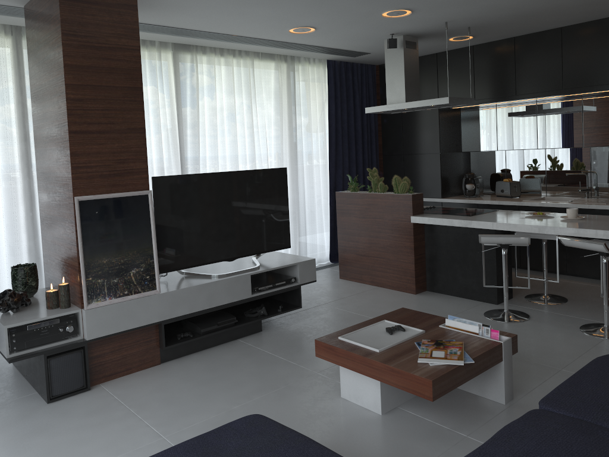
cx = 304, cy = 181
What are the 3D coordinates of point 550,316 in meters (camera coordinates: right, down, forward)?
(1.98, 1.08, 4.23)

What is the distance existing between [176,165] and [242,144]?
825 mm

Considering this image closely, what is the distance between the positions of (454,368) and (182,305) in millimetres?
1946

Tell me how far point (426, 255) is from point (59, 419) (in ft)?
11.3

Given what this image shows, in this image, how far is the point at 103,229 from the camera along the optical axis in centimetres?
334

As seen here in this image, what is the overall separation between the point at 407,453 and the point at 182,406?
51.5 inches

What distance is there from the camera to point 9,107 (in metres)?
4.32

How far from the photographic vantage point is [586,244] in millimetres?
3666

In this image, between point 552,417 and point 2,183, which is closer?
point 552,417

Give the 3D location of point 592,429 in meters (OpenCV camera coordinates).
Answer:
(1.09, 0.94, 1.99)

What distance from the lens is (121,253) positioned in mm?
3409

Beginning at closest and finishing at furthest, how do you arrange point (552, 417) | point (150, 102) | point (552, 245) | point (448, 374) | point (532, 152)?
1. point (552, 417)
2. point (448, 374)
3. point (150, 102)
4. point (552, 245)
5. point (532, 152)

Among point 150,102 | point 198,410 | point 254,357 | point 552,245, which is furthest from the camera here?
point 552,245

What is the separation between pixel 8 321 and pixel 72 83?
147 cm

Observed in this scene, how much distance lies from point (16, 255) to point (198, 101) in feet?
7.21

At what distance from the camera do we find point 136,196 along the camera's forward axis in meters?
3.49

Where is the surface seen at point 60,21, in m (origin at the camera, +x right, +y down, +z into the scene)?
(-1.48, -0.97, 3.18)

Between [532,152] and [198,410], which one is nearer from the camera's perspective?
[198,410]

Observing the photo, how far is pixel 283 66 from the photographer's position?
6.19 metres

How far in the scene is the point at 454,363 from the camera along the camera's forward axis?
2547mm

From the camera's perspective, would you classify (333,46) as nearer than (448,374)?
No

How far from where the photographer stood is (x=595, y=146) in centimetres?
560

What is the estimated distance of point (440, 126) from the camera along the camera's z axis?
21.3 ft
